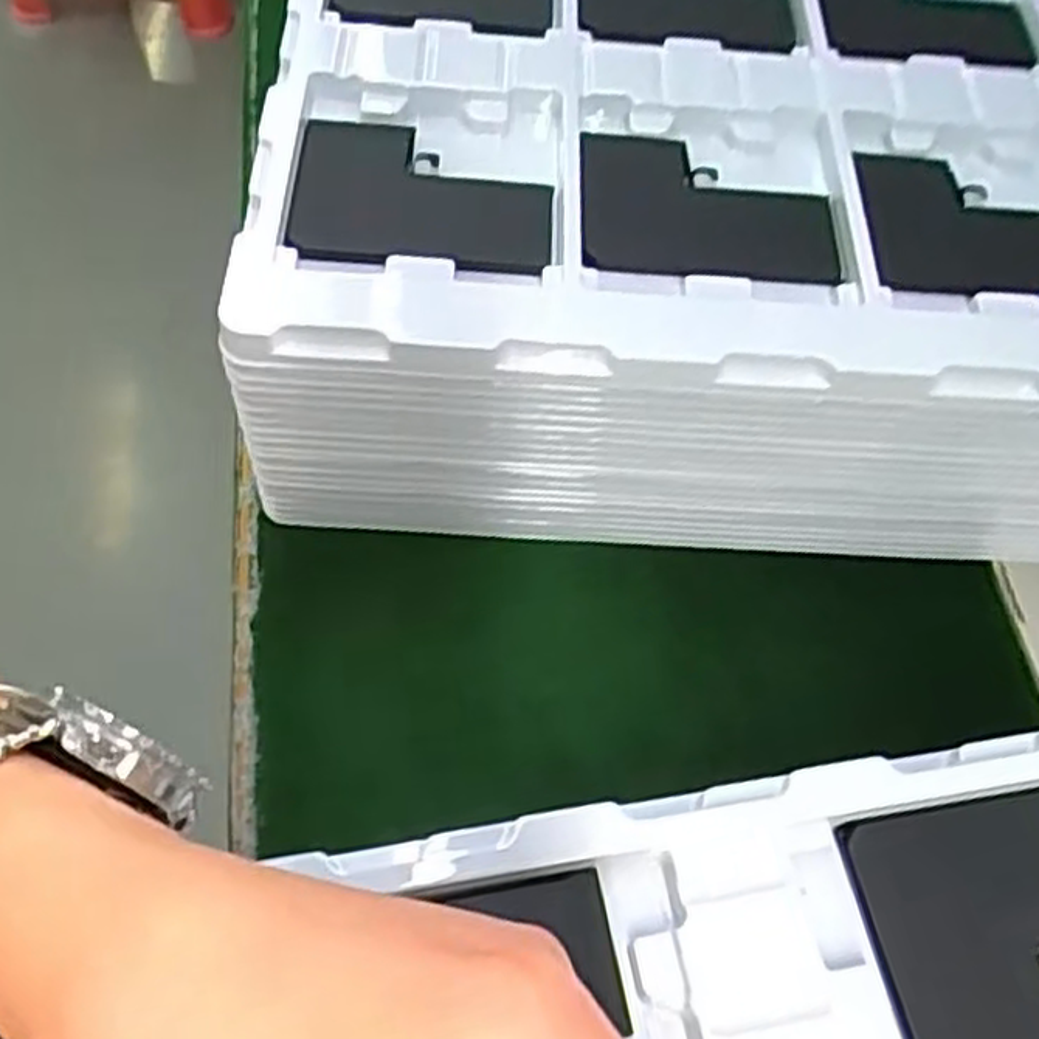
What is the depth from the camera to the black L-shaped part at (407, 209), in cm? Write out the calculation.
Opposite edges: (292, 189), (552, 207)
True size across the line of sight ≈ 9.1 cm
Apparent size = √((552 − 292)² + (207 − 189)²) = 261 px
Focal length ≈ 1040 px
Distance from the camera = focal length × true size ÷ apparent size = 1040 × 9.1 ÷ 261 = 36.3 cm
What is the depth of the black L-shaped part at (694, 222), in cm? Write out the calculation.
Opposite edges: (581, 203), (832, 221)
True size across the line of sight ≈ 9.0 cm
Apparent size = √((832 − 581)² + (221 − 203)²) = 252 px
Distance from the camera = focal length × true size ÷ apparent size = 1040 × 9.0 ÷ 252 = 37.1 cm
